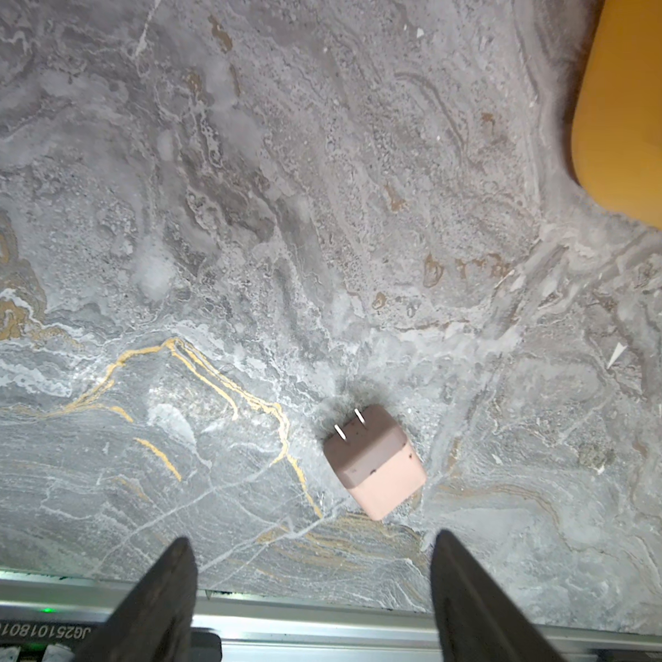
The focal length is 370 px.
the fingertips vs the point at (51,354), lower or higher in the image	lower
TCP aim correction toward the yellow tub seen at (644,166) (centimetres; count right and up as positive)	(14.0, 7.8)
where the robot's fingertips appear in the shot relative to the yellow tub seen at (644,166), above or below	below
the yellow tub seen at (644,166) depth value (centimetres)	15.7
